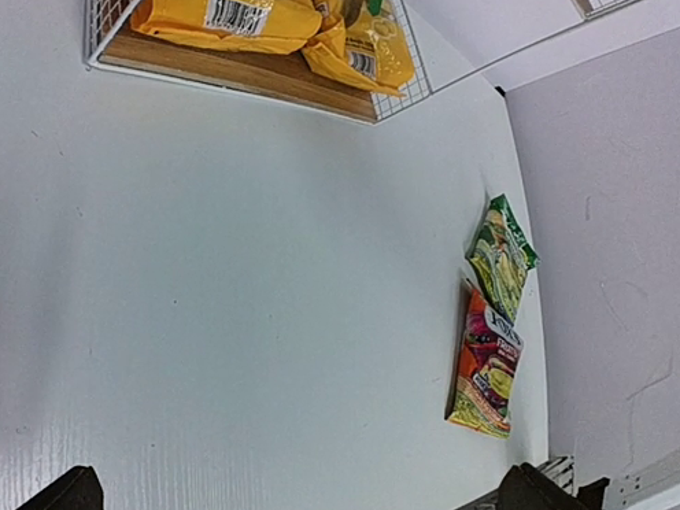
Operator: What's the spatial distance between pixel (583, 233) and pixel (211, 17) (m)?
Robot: Pixel (211, 17) lies at a distance from pixel (583, 233) of about 0.755 m.
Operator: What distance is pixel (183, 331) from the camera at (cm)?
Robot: From the lens, pixel (183, 331) is about 27.0 cm away.
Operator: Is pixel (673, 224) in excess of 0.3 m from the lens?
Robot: Yes.
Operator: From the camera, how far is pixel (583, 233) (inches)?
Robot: The camera sees pixel (583, 233) at a depth of 30.9 in.
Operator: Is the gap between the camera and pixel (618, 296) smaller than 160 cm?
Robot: Yes.
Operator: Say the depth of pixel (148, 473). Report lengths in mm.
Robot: The z-distance from the camera to pixel (148, 473) is 230 mm.
